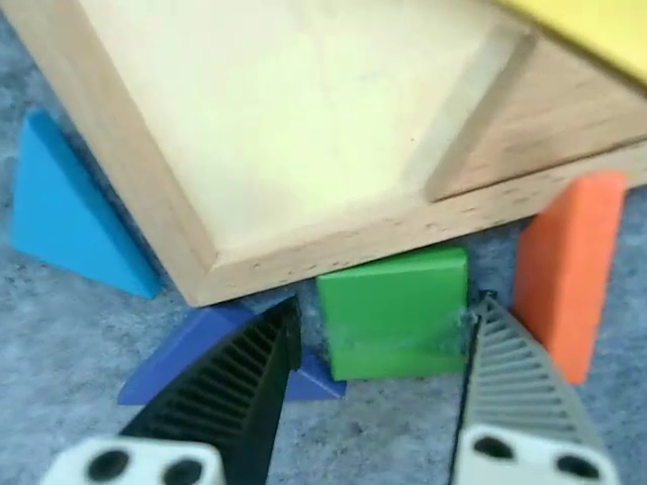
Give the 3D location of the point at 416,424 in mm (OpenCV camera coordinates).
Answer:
(28, 56, 140)

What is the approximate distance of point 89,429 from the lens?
146 mm

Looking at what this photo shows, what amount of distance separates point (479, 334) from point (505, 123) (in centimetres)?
4.6

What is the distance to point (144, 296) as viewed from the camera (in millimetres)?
109

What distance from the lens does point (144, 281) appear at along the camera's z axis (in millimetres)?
108

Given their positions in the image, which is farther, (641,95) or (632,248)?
(632,248)

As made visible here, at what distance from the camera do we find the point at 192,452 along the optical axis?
73 mm

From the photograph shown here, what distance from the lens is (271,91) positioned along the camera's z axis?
91 mm

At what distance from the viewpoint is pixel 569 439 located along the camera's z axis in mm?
76

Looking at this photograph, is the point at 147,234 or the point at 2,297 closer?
the point at 147,234

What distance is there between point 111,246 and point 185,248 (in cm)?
1.6

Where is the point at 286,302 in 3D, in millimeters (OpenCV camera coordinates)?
(-10, 16, 117)

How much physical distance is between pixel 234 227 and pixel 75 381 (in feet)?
0.249

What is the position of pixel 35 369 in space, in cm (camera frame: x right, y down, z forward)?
(-8.5, 3.7, 13.4)

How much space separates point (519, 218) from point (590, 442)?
0.142 ft

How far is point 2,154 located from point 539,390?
12.3 cm

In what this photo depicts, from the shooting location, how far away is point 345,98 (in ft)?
0.300

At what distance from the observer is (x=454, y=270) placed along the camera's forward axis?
0.335ft

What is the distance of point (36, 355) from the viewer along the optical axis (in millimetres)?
132

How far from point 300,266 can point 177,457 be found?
47mm
